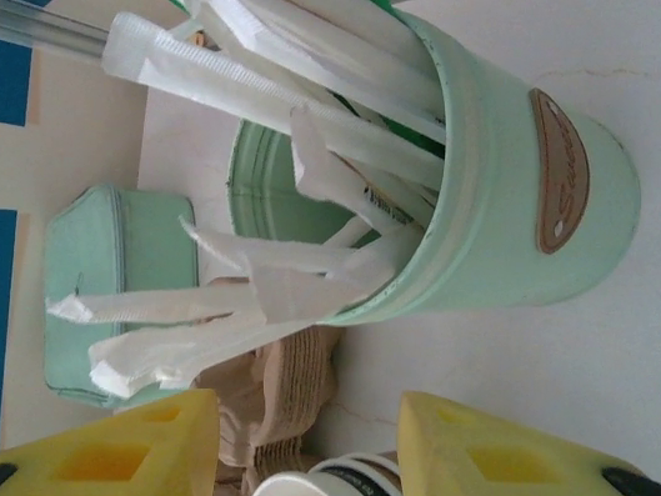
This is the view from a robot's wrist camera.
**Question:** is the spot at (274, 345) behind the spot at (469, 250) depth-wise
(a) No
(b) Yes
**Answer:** (b) Yes

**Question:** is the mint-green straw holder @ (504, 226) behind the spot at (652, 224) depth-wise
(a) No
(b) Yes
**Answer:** (a) No

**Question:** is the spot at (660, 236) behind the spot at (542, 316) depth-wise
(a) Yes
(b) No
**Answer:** (b) No

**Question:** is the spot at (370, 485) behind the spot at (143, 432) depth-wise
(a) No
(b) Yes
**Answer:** (b) Yes

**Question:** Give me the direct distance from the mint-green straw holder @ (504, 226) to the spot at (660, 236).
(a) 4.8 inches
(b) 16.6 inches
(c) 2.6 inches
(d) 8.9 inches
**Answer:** (a) 4.8 inches

